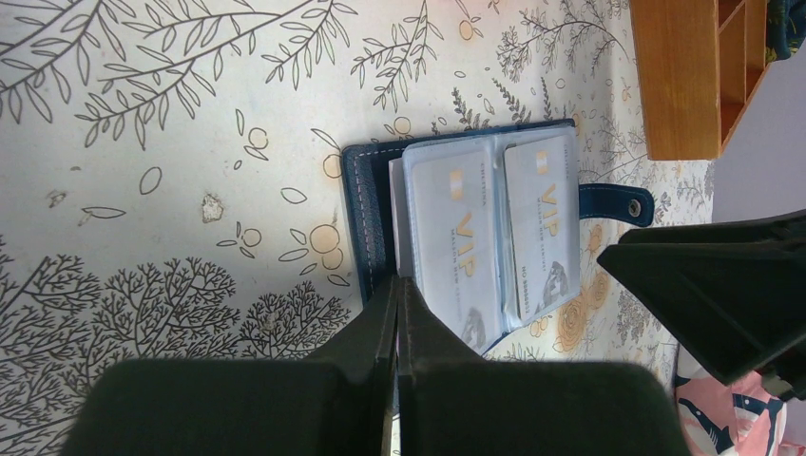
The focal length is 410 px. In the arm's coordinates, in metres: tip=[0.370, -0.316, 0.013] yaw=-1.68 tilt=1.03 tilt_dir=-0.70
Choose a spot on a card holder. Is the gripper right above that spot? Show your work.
Card holder: pixel (623, 203)
Where the gripper would land: (386, 280)
Error right in the picture ≈ 0.145 m
Error up in the picture ≈ 0.029 m
Picture right, in the arm's axes = (cos(yaw), sin(yaw)) = (cos(-1.68), sin(-1.68)) = (-0.109, -0.994)
Picture up, in the arm's axes = (-sin(yaw), cos(yaw)) = (0.994, -0.109)
Move = error right × picture right + error up × picture up = 0.145 × (-0.109, -0.994) + 0.029 × (0.994, -0.109) = (0.013, -0.147) m
Target = tip + move = (0.370, -0.316) + (0.013, -0.147) = (0.383, -0.463) m
Distance to move = √(0.013² + (-0.147)²) = 0.148 m
Lined up (within 0.02 m)? 0.148 ≥ 0.02, so no
